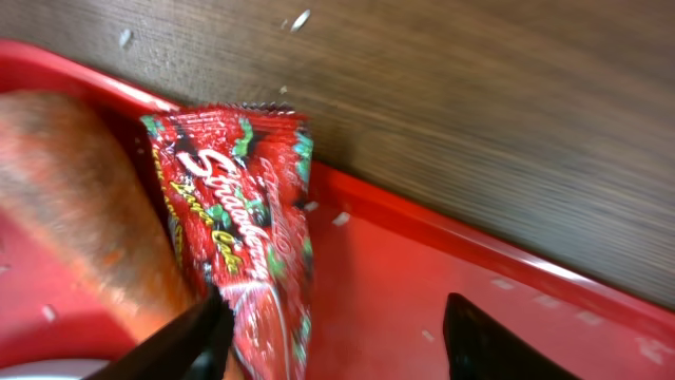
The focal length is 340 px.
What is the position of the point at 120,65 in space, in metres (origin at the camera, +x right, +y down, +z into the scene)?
(-0.075, -0.043, 0.118)

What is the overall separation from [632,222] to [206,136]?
0.559 ft

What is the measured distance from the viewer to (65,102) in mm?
96

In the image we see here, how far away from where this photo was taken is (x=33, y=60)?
0.101m

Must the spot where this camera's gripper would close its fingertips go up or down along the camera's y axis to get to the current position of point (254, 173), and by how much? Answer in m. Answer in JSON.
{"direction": "up", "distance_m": 0.039}

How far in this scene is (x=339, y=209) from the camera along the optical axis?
129 mm

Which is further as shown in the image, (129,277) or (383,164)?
(383,164)

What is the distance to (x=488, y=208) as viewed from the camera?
0.137 metres

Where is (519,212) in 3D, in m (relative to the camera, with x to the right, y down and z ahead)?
(0.073, 0.009, 0.138)

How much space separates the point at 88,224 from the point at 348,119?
8.8 centimetres

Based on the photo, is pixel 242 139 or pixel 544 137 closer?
pixel 242 139

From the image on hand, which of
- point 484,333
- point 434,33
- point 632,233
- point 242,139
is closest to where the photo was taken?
point 484,333

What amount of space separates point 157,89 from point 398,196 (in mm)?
94

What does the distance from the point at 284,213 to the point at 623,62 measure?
13.7 cm

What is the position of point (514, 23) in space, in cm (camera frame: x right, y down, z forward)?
(6.3, -6.0, 12.2)

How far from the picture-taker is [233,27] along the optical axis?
0.384ft

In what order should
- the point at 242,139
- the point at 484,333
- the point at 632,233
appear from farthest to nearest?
the point at 632,233, the point at 242,139, the point at 484,333

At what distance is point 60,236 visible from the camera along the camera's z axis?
9.5 cm

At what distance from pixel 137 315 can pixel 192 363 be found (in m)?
0.050

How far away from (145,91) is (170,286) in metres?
0.067

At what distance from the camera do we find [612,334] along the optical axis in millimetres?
150

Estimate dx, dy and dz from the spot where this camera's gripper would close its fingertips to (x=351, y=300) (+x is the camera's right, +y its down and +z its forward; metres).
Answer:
(0.007, 0.011, 0.044)

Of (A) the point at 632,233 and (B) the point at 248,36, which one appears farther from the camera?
(A) the point at 632,233

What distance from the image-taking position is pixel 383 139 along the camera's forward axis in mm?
128

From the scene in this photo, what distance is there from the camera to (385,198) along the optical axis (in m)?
0.125

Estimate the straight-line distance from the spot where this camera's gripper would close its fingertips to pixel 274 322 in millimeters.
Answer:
33

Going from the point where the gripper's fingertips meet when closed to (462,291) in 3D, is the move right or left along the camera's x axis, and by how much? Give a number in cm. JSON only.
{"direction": "right", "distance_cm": 5.2}
